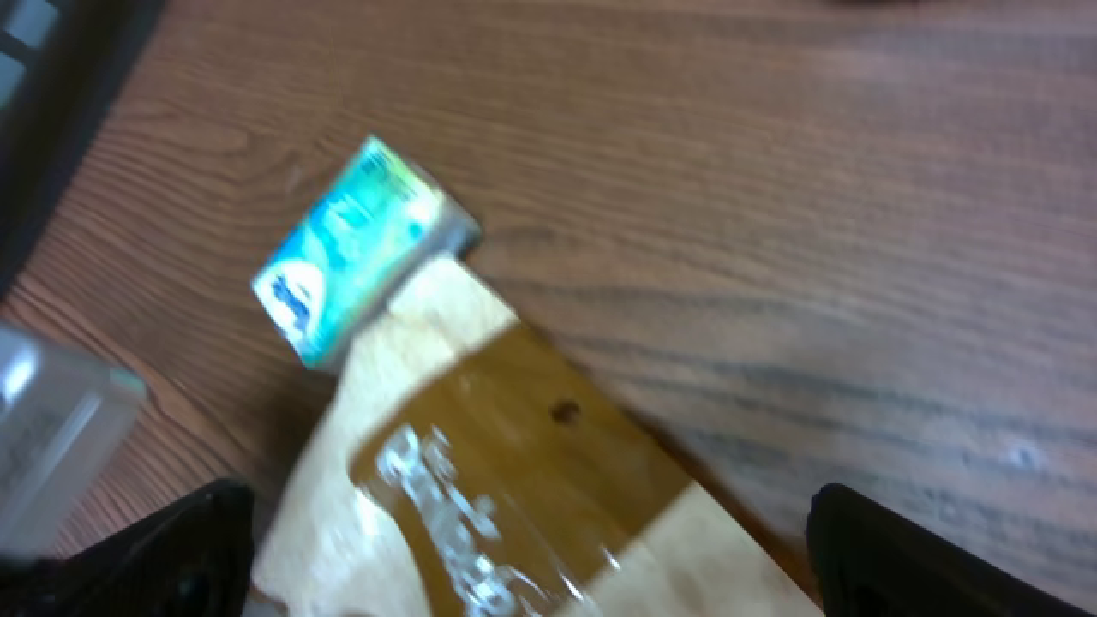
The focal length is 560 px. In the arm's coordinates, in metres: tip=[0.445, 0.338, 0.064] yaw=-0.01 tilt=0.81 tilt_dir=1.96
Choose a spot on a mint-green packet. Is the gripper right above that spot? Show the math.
Mint-green packet: at (386, 220)
Spot straight below the gripper: (628, 499)
Offset right in the image ≈ -0.074 m
Offset up in the image ≈ 0.086 m
Image right, in the arm's axes = (cos(yaw), sin(yaw)) = (cos(-0.01), sin(-0.01)) = (1.000, -0.010)
Image up, in the arm's axes = (-sin(yaw), cos(yaw)) = (0.010, 1.000)
Move = offset right · image right + offset up · image up = -0.074 · (1.000, -0.010) + 0.086 · (0.010, 1.000) = (-0.073, 0.087) m
Goal = tip + move = (0.445, 0.338) + (-0.073, 0.087) = (0.372, 0.425) m
Distance to move = √((-0.073)² + 0.087²) = 0.114 m
Lined up (within 0.02 m)? 0.114 ≥ 0.02, so no
